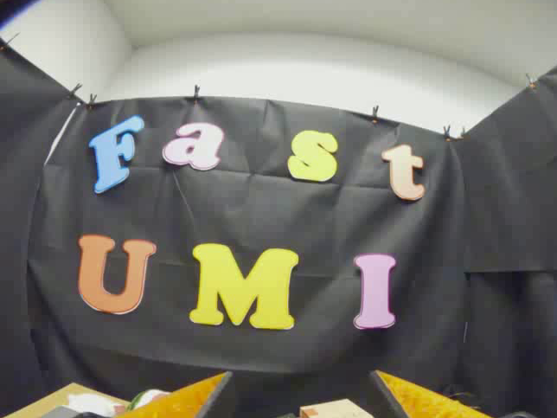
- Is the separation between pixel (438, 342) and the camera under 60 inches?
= yes
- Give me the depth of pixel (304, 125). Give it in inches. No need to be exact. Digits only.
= 45
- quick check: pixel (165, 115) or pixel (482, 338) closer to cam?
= pixel (482, 338)
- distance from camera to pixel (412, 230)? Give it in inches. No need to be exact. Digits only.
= 39
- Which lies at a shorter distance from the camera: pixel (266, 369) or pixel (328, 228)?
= pixel (266, 369)
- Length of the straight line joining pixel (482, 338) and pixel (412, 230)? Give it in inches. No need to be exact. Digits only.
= 23
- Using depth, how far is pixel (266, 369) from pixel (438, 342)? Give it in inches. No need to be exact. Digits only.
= 27
